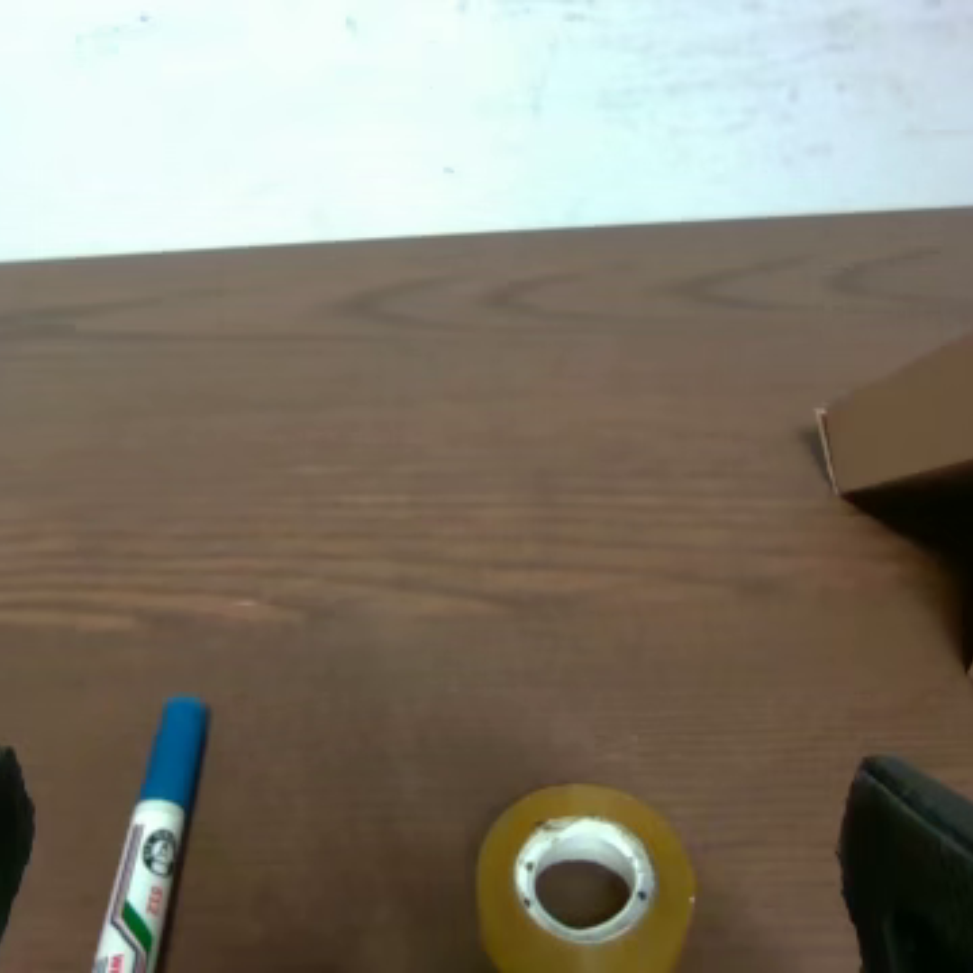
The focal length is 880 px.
If the robot visits the tape located at (579,822) first and then the blue marker located at (131,914), which way does it travel between them, left or right?
Left.
On a centred gripper, which side is a bumper pad against the blue marker located at (131,914) least needed, right or left?
Right.
